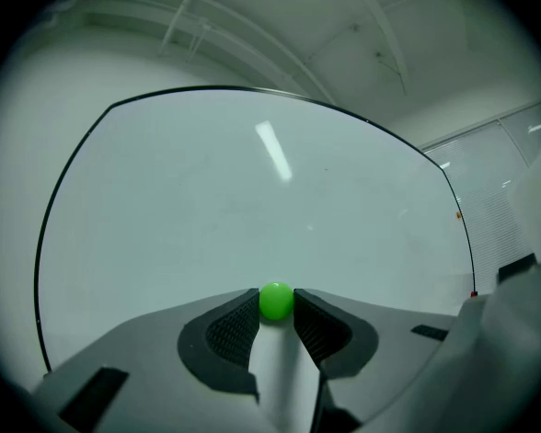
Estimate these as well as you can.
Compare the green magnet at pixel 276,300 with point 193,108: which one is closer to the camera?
the green magnet at pixel 276,300
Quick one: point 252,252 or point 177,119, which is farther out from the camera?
point 177,119
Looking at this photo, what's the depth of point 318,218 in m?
0.136m
